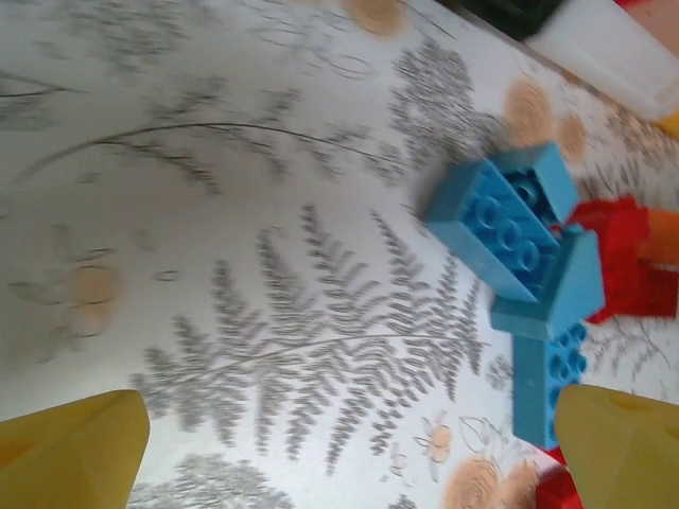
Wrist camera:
| forward gap from the jaw tips along the gripper's axis to the red lego near (555,492) | 7.6 cm |
| lateral correction for the red lego near (555,492) | 11.4 cm to the right |
